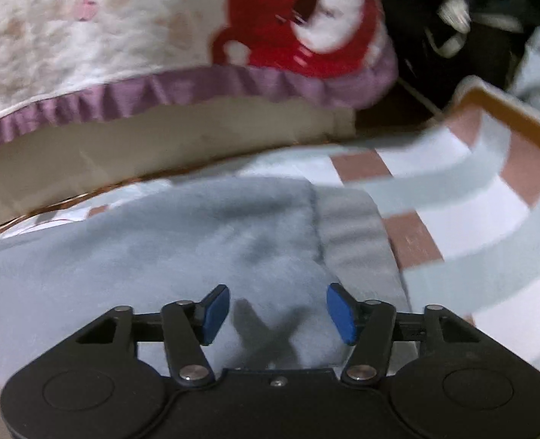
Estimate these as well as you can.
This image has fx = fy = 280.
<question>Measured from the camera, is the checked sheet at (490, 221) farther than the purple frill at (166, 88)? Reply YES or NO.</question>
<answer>NO</answer>
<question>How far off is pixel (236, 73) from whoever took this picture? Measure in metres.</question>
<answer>Around 0.322 m.</answer>
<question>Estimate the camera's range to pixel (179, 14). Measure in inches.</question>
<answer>Roughly 9.9 in from the viewpoint.</answer>
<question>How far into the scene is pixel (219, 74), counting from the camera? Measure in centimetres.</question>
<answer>31.9 cm.</answer>
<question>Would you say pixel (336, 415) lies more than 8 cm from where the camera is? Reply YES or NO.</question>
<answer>NO</answer>
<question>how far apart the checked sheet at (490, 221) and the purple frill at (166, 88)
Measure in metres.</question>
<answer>Best guess: 0.404 m.</answer>
